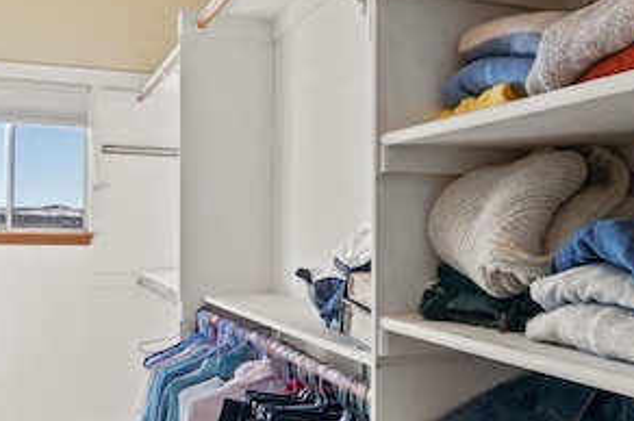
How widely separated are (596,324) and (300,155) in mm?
1844

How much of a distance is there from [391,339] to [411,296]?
9cm

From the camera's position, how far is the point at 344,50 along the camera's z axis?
2.28 m

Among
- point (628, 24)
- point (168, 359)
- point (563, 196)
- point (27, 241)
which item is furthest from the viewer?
point (27, 241)

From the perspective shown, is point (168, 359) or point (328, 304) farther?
point (168, 359)

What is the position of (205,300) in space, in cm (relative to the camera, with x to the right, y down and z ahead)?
(-43, 35, 272)

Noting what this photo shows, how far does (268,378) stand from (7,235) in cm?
256

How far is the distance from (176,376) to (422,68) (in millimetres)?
1399

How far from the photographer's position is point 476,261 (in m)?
1.09

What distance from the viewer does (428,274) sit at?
1254mm

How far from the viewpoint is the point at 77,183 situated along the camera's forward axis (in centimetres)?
418

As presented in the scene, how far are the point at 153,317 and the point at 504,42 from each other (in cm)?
354

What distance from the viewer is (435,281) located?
1.25m

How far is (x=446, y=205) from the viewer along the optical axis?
1.21 m

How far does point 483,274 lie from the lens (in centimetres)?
109

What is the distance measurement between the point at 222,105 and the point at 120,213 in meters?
1.69

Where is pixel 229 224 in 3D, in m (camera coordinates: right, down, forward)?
(-0.34, 0.06, 2.77)

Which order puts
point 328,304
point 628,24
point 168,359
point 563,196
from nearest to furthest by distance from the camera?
point 628,24, point 563,196, point 328,304, point 168,359

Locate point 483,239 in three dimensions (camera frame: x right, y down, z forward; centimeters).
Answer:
(25, 4, 109)

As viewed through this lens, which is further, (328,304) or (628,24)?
(328,304)

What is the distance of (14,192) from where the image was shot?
4055 millimetres

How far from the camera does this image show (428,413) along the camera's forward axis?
4.08ft

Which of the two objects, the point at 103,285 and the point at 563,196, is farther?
the point at 103,285
